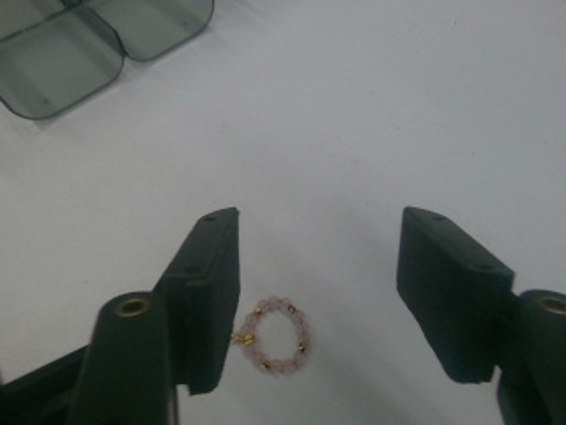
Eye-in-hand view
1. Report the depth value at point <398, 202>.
around 17.6 cm
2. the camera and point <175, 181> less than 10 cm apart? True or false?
false
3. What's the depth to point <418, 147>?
around 19.1 cm
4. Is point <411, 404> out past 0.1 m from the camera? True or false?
true
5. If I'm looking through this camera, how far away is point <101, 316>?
around 6.4 cm
